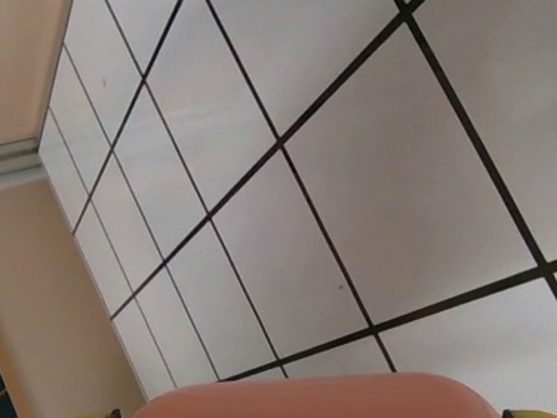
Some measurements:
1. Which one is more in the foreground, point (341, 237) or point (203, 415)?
point (203, 415)
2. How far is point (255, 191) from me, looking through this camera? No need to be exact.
32 cm
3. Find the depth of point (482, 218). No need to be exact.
20 cm
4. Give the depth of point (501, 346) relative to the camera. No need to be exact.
21 cm
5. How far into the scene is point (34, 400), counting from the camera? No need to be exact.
63 cm
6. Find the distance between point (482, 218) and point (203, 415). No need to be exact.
15 cm
